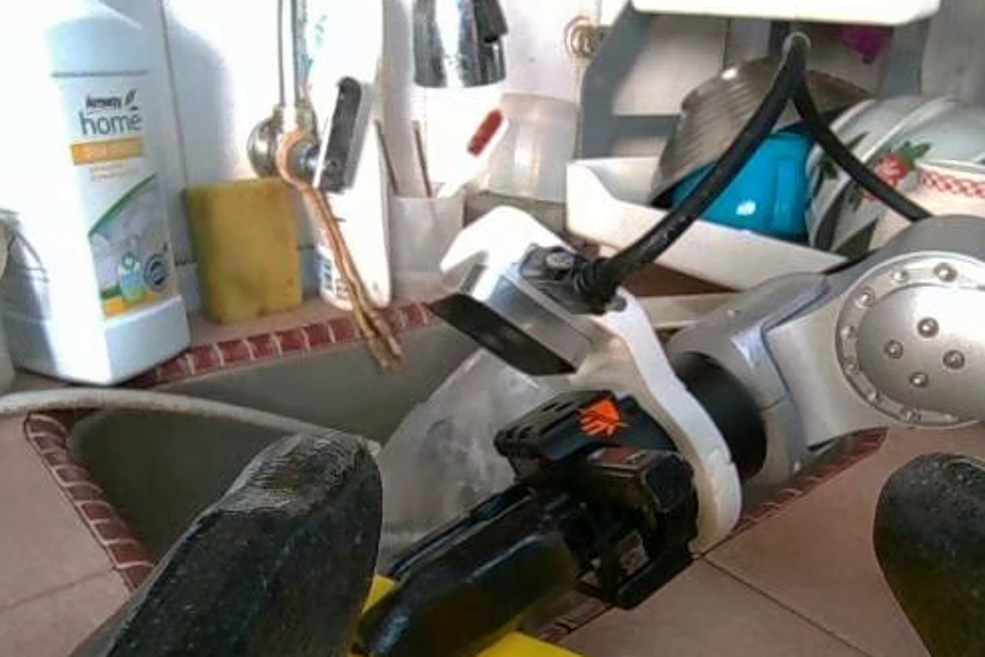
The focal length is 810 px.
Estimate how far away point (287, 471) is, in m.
0.09
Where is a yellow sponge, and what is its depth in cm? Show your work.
Location: (239, 221)
Opposite edges: (236, 183), (255, 316)
Span in pixels = sqrt((255 - 236)^2 + (316 - 183)^2) = 134 px
True span ≈ 9.0 cm
Depth = focal length * true span / span in pixels = 810 * 9.0 / 134 = 54.4 cm
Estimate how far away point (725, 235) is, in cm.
57.0
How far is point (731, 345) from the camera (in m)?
0.26
